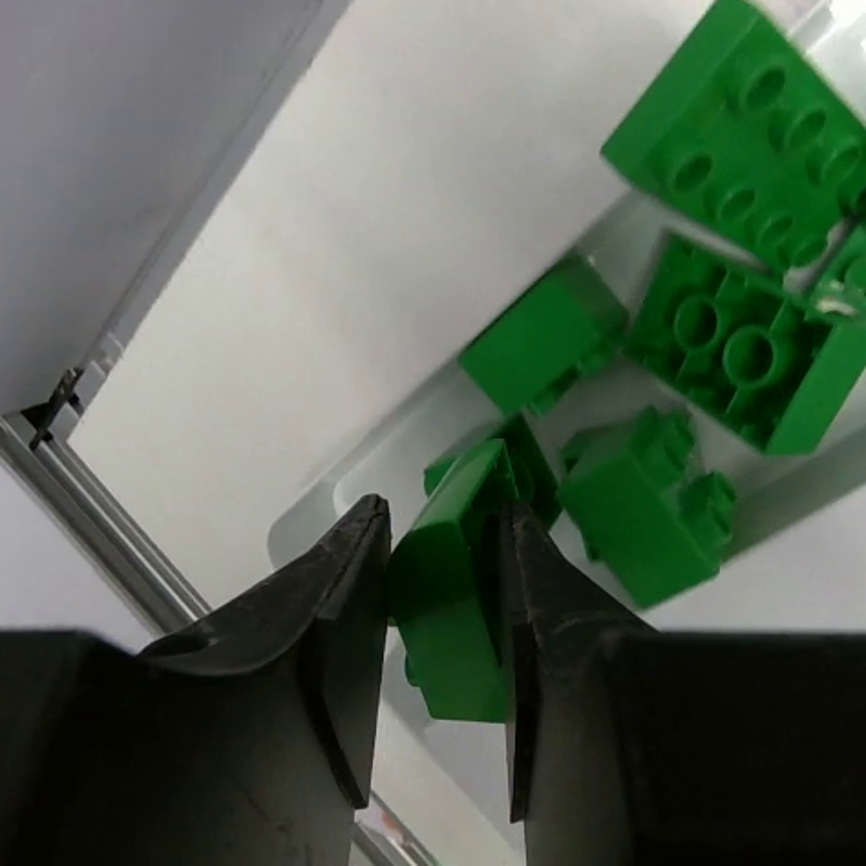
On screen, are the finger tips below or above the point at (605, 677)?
above
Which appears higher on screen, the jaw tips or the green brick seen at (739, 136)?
the green brick seen at (739, 136)
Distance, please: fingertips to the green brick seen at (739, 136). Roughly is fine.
roughly 9 centimetres
